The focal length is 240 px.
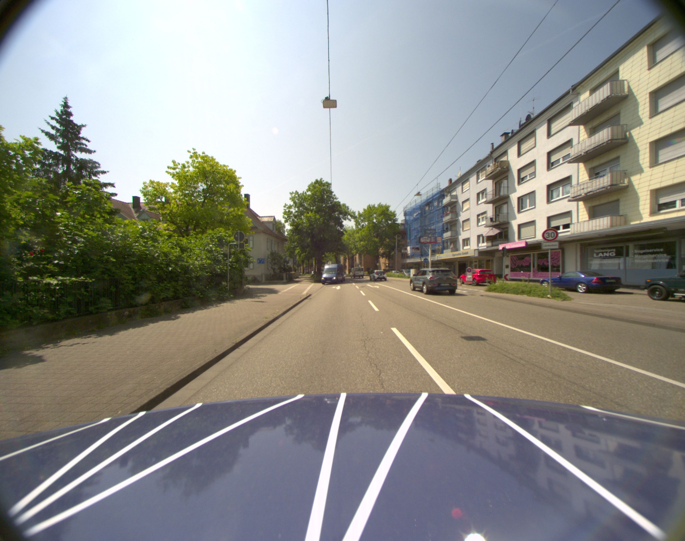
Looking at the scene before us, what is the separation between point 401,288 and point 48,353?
19.6 meters

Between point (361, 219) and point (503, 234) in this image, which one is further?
point (361, 219)

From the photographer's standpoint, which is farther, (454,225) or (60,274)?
(454,225)

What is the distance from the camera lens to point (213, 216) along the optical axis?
62.7ft

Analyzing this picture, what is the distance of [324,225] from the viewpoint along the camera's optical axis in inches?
1361

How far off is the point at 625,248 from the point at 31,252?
89.0 feet

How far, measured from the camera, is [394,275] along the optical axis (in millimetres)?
42059

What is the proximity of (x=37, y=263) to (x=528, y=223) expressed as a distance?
31430 millimetres

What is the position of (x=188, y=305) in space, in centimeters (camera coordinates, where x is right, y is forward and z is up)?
(-638, 985, -132)

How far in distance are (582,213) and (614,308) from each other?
12689mm

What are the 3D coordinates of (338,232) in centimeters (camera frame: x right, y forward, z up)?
(-80, 3820, 644)

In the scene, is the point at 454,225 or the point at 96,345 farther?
the point at 454,225

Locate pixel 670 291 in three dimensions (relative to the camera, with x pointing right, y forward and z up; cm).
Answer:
(1384, 1018, -79)

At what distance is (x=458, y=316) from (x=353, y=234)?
63.2 m

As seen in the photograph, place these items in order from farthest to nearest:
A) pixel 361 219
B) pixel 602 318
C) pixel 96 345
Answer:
pixel 361 219 → pixel 602 318 → pixel 96 345

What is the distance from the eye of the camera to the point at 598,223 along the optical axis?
15.9 metres

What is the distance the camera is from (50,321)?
215 inches

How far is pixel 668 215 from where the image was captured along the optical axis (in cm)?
1311

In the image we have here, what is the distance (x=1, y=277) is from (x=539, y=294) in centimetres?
1759

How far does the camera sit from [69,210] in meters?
7.16

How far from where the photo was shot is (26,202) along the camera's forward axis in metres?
6.40

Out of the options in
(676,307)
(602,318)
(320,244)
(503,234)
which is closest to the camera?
(602,318)

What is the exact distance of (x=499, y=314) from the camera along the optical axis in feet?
28.6
